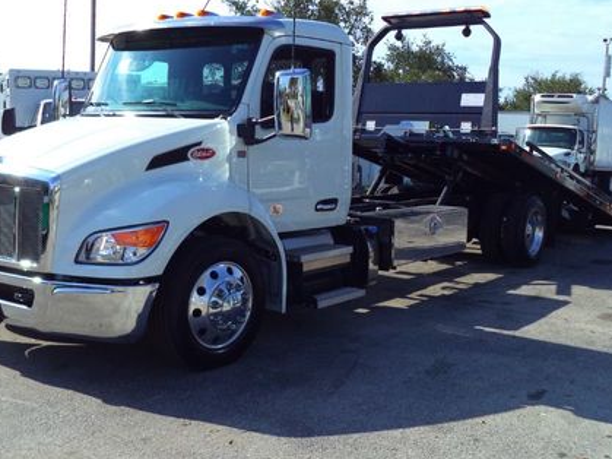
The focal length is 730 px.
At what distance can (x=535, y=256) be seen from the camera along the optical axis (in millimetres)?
10034

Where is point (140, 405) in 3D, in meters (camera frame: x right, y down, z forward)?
(-1.04, 1.11, 4.78)

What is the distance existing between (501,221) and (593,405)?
16.8 feet

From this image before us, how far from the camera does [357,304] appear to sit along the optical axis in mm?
7534

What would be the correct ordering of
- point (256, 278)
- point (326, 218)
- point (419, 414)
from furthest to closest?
point (326, 218) → point (256, 278) → point (419, 414)

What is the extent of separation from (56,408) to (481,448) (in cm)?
261

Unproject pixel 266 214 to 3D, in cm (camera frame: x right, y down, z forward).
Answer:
(-30, -12, 562)

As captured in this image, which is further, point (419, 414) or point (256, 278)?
point (256, 278)

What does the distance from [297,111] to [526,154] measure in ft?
15.6

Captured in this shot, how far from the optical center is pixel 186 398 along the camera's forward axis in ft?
16.0

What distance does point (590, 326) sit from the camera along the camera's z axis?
6.79m

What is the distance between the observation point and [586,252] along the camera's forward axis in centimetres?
1142

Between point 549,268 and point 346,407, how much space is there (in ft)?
19.9

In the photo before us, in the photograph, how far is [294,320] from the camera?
6.86 m

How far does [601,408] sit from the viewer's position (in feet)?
15.5

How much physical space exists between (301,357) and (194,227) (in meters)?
1.43

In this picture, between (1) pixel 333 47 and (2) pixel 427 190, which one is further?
(2) pixel 427 190

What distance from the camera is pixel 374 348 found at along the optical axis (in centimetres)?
601

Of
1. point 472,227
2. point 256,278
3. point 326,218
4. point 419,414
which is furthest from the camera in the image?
point 472,227

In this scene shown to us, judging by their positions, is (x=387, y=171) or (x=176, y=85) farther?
(x=387, y=171)

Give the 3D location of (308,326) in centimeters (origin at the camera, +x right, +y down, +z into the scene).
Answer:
(3, 87, 667)

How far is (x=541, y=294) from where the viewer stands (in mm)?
8175

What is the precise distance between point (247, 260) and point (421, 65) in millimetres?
24175
